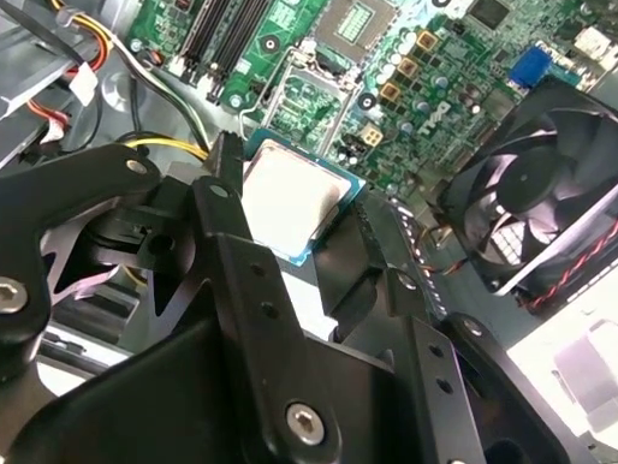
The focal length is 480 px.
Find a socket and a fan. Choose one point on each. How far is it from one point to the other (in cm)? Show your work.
Socket: pixel (355, 17), depth ≈ 28.7 cm
Fan: pixel (540, 195), depth ≈ 22.6 cm
Difference in the image plane ≈ 13.5 cm
Depth difference = 28.7 - 22.6 = 6.1 cm
Straight-line distance = √(difference in the image plane² + depth difference²) = √(13.5² + 6.1²) = 14.8 cm
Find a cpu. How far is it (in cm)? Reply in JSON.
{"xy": [297, 198], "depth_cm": 14.7}
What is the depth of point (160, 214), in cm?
10.4
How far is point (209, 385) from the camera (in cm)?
6.9
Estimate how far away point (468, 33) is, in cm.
29.3
